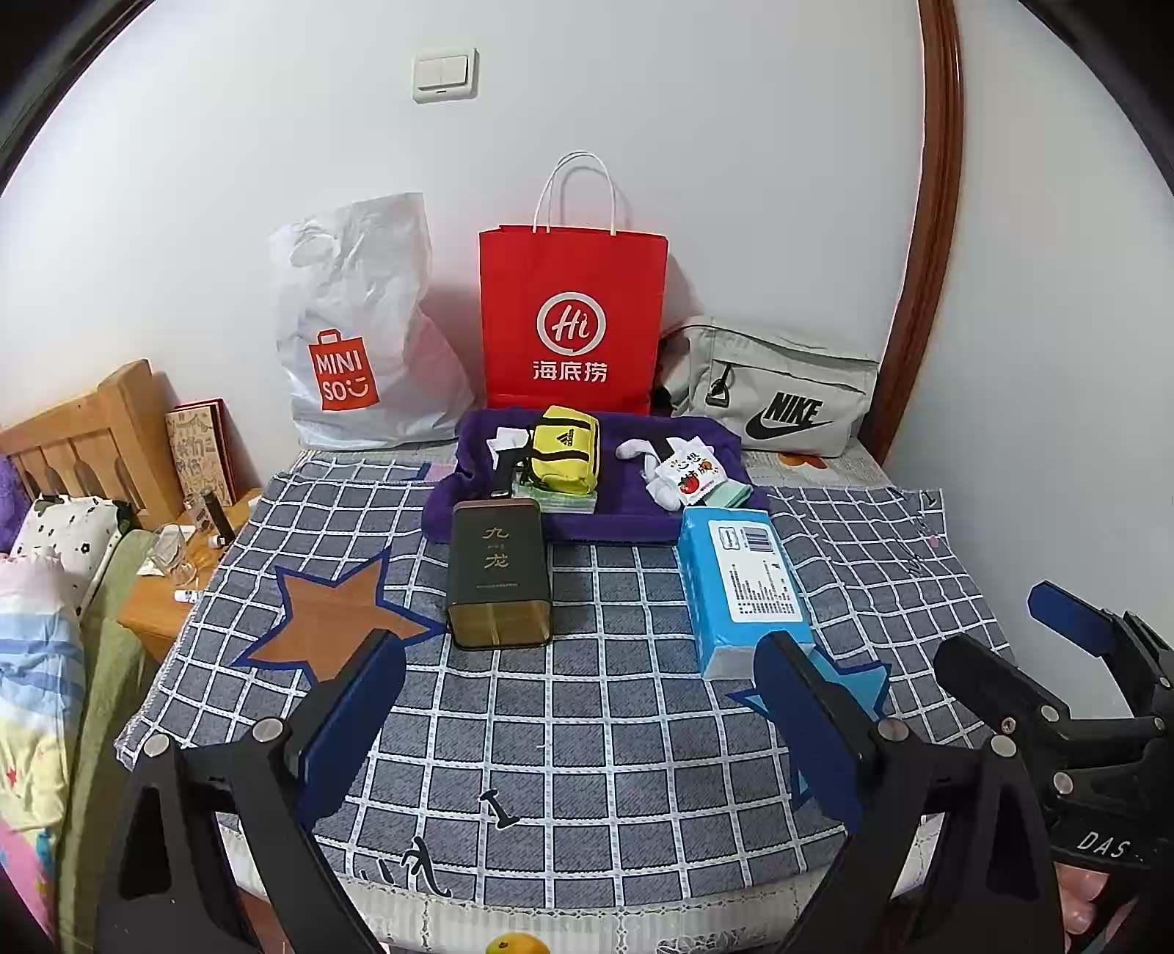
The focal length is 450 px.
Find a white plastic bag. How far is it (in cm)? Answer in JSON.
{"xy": [360, 323], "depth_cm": 42.5}
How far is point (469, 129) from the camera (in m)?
0.44
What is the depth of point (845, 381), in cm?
57.8
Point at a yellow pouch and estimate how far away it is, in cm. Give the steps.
Pixel: (563, 450)
Endpoints: (527, 445), (599, 455)
Span in the image = √((599 − 527)² + (455 − 445)²) = 73 px
True span ≈ 7.5 cm
Distance from the camera = focal length × true span ÷ span in the image = 450 × 7.5 ÷ 73 = 46.2 cm
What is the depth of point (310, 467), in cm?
51.3
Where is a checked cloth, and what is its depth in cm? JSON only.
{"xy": [588, 705], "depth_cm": 32.1}
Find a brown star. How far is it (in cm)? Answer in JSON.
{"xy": [331, 617], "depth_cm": 35.4}
